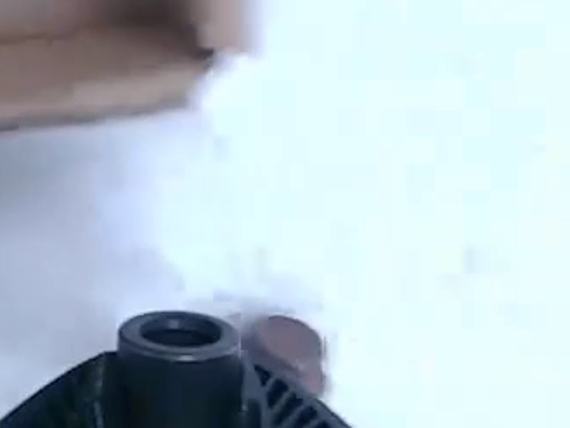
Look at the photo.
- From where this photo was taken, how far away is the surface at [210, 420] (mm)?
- approximately 118 millimetres
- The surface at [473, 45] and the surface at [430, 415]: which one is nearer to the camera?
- the surface at [473, 45]
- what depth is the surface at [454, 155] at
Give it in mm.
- approximately 144 millimetres
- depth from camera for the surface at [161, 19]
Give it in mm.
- approximately 129 millimetres
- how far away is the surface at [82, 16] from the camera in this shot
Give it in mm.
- approximately 129 millimetres
